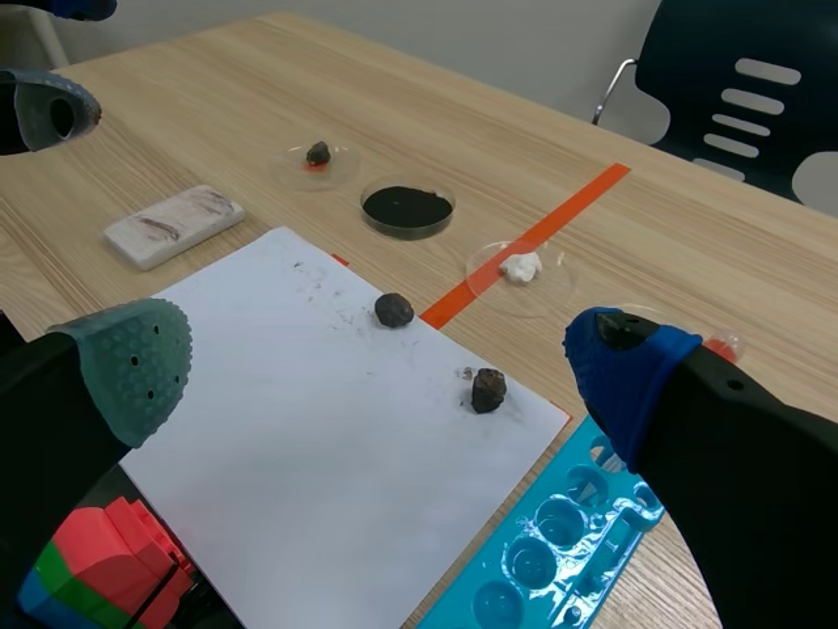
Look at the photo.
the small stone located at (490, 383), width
0.8 in
